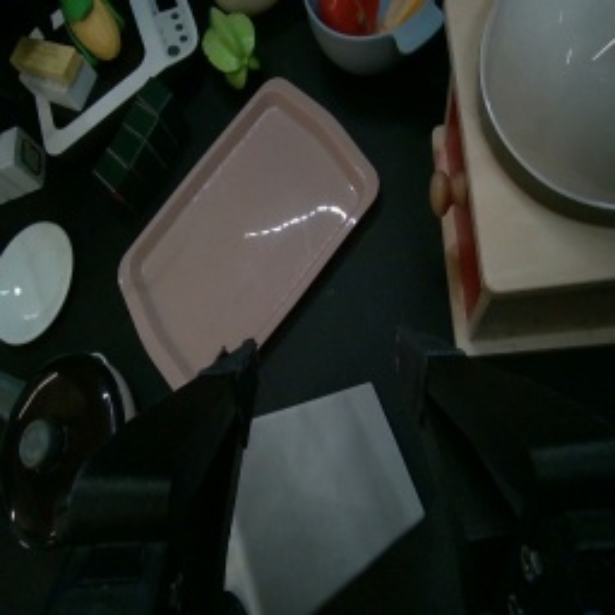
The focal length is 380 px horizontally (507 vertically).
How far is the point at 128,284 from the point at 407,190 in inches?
10.22

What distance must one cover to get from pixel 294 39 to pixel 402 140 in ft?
0.513

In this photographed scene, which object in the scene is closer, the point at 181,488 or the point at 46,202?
the point at 181,488

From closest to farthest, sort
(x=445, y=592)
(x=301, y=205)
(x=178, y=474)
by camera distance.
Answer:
(x=178, y=474)
(x=445, y=592)
(x=301, y=205)

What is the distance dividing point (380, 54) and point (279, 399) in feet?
0.757

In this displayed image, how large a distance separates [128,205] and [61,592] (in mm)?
349

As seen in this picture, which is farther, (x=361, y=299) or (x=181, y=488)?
(x=361, y=299)

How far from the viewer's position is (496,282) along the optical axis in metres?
0.180

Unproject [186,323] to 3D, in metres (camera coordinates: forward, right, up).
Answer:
(0.334, -0.109, -0.012)

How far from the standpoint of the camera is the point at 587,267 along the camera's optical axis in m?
0.172

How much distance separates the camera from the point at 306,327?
31.2 cm

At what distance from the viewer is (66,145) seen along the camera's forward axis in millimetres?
385

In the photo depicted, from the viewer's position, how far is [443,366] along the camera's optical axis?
109mm

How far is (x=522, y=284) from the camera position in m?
0.177

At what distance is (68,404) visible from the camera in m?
0.294

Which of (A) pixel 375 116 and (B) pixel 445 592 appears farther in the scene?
(A) pixel 375 116

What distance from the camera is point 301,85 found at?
0.382 m

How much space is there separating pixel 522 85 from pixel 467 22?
51 millimetres

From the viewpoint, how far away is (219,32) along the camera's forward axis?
0.375m

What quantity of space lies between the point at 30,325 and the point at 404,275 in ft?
1.190

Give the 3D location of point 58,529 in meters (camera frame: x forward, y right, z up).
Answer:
(0.268, -0.180, -0.121)

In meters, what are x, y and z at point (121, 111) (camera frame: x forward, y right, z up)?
(0.392, -0.197, 0.152)

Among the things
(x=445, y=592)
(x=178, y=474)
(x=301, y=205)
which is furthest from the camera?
(x=301, y=205)
